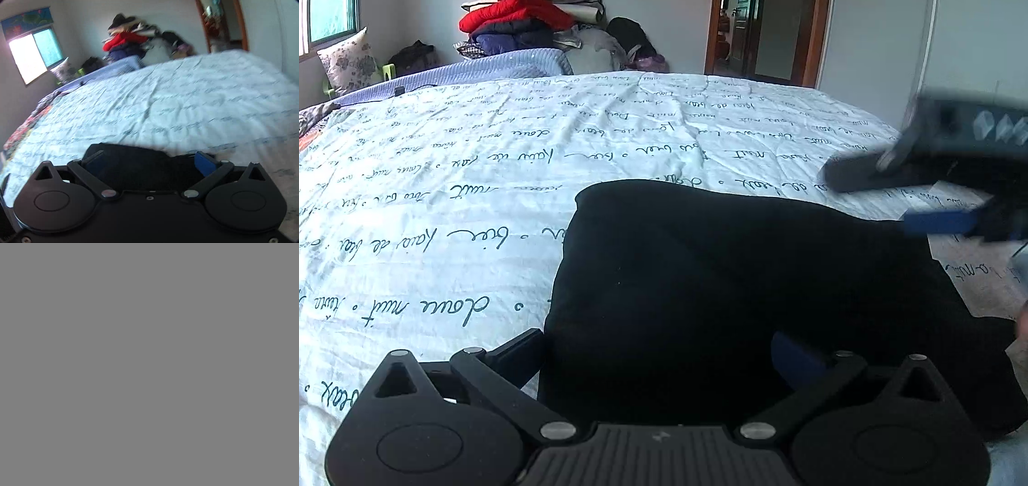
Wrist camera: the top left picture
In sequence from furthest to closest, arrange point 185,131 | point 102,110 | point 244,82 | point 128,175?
point 102,110 → point 244,82 → point 185,131 → point 128,175

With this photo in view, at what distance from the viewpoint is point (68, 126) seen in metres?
0.462

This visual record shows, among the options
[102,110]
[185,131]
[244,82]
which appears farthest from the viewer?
[102,110]

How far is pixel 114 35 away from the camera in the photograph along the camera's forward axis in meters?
1.971

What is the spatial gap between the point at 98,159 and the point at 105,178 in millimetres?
106

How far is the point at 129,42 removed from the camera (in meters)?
1.758

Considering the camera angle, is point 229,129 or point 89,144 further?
point 89,144

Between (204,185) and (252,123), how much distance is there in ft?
0.707

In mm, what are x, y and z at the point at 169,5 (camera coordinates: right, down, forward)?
(324, -2010, 1752)

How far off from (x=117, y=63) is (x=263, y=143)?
1269 mm

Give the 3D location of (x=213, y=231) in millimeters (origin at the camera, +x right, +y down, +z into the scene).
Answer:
(22, 39, 33)

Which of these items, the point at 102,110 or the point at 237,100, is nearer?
the point at 237,100

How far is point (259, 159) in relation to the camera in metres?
0.150

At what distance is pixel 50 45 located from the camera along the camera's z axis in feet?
6.700

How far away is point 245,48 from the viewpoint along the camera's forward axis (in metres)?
1.082

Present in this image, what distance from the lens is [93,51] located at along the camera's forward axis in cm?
265.3

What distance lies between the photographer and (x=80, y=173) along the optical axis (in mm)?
71

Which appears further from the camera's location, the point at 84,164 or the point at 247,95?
the point at 247,95

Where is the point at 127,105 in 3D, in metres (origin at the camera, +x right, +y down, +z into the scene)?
(-0.075, -0.050, 0.426)

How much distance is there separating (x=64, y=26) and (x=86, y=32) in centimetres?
67.8

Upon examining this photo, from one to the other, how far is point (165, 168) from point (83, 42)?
11.198 ft

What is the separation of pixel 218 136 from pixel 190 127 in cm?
5.9

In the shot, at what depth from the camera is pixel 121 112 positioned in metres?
0.404
